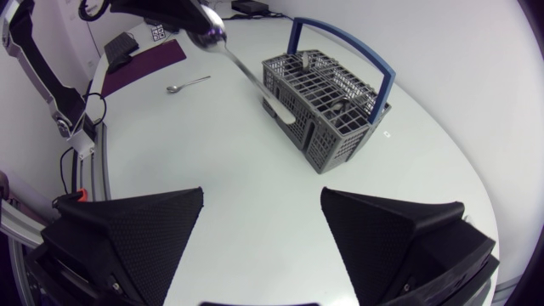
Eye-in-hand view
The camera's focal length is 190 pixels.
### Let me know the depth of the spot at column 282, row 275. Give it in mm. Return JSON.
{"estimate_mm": 238}

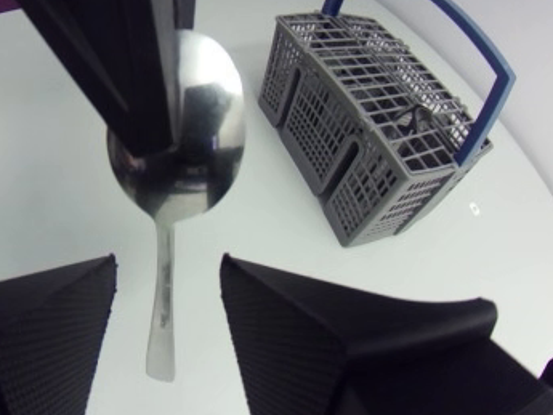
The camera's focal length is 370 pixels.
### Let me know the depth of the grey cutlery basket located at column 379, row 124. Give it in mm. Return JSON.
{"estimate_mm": 274}

